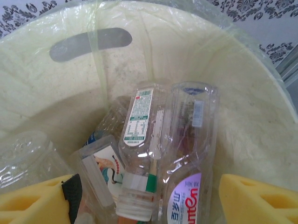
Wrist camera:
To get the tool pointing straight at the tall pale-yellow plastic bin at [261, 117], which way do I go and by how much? 3.4 inches right / 0.4 inches up
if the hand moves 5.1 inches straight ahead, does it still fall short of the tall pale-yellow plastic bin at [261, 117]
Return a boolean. false
